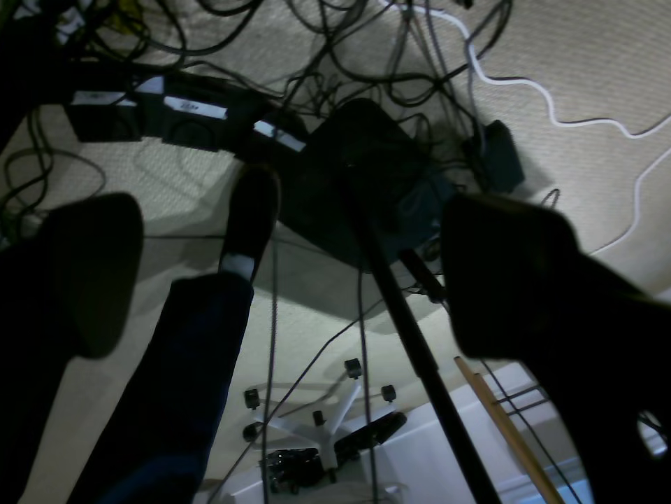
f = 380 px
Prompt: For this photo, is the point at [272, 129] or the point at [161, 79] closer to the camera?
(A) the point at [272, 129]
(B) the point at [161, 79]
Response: (B) the point at [161, 79]

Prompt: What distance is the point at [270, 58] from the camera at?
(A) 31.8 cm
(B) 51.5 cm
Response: (B) 51.5 cm

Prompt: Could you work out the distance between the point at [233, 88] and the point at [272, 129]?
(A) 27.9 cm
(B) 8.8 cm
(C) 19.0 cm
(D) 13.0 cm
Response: (B) 8.8 cm

